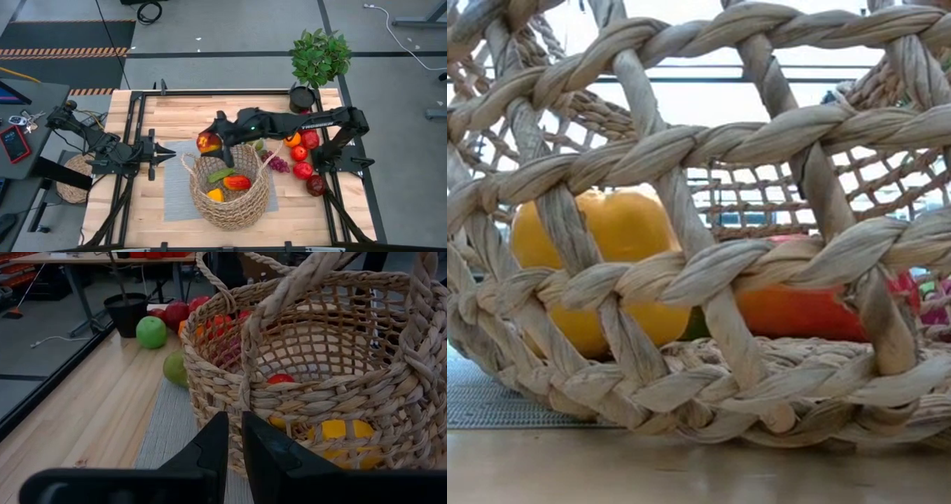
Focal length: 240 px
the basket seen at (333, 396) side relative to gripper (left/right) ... right
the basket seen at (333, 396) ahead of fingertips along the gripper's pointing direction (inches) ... 2.4
